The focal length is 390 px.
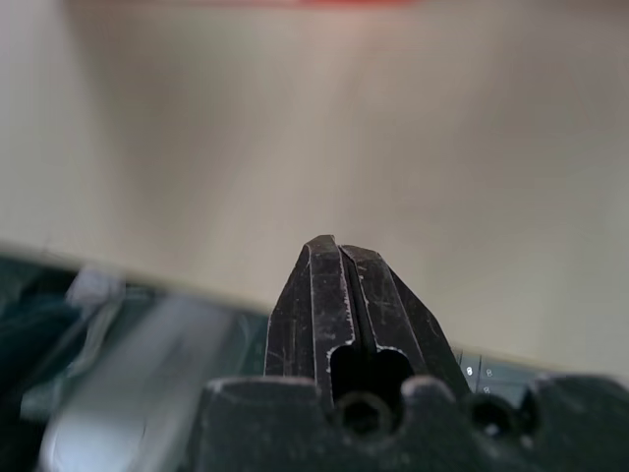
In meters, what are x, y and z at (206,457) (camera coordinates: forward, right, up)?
(0.041, -0.011, -0.023)

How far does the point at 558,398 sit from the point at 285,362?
0.117 feet

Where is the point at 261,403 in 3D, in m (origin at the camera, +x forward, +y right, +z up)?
(0.046, -0.006, -0.020)

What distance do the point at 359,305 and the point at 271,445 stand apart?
0.031 meters

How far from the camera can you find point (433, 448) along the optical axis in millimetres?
43

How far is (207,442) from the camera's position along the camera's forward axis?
4.1 cm

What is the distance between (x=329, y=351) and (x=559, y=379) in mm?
30

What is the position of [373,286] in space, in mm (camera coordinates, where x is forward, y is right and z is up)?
(70, 11, -9)

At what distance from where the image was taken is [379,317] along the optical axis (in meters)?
0.065

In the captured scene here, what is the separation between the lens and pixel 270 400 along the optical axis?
0.046m

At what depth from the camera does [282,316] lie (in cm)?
6.7

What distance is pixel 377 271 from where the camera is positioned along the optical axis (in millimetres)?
74

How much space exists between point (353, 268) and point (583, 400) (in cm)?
4.1

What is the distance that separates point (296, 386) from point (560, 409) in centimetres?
3.1

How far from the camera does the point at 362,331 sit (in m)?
0.063

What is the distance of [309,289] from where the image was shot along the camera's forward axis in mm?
70

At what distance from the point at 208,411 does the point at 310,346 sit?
0.75 inches

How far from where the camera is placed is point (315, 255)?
7.7 centimetres
